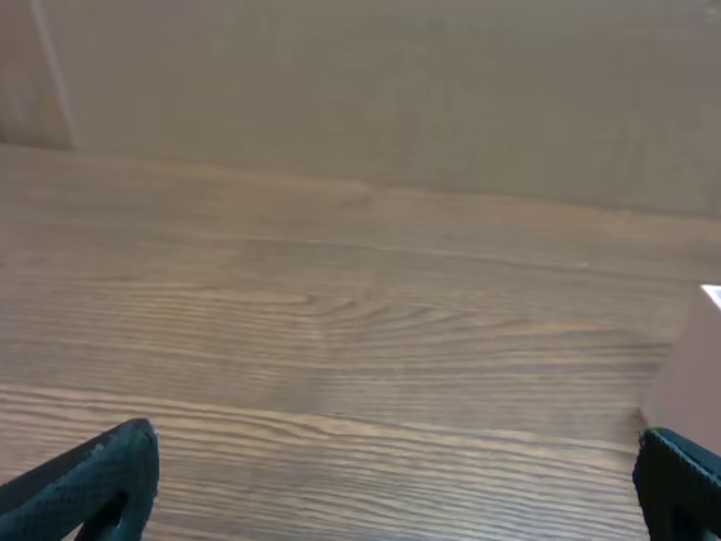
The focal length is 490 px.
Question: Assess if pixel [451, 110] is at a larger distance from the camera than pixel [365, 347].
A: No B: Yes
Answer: B

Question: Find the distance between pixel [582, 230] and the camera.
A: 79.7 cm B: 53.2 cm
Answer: B

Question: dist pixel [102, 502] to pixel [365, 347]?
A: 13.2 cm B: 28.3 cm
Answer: B

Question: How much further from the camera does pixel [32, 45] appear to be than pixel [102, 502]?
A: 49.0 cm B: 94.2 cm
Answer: A

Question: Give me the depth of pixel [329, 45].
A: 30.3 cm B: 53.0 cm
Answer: B

